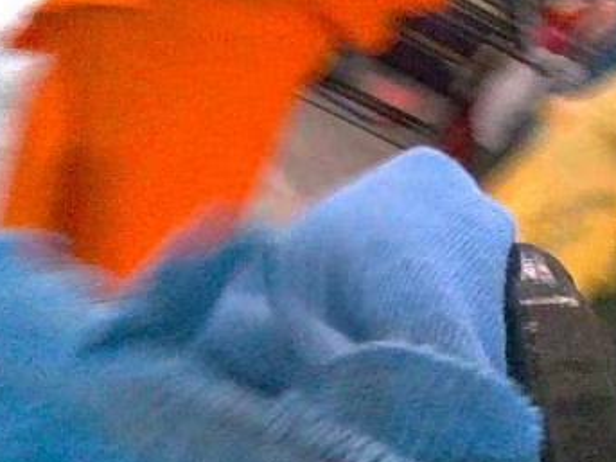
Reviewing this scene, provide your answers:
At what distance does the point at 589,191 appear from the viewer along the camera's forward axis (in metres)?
0.684

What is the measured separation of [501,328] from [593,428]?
0.015 meters

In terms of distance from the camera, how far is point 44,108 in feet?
2.038

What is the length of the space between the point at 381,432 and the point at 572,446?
0.016 meters

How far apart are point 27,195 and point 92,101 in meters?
0.098

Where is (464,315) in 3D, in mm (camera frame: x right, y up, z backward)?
(15, -8, -69)

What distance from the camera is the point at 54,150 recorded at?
64.1 centimetres

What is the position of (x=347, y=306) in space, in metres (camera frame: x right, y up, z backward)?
(0.004, -0.007, -0.072)

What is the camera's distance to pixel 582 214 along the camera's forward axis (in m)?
0.713

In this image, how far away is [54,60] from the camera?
0.599m

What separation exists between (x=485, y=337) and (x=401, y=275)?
10 millimetres

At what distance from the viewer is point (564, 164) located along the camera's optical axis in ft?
2.001

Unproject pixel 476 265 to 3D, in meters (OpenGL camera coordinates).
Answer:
(0.018, -0.004, -0.076)

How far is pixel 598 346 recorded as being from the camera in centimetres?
6.7

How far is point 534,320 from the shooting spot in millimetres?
69

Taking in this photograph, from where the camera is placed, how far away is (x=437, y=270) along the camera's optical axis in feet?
0.240
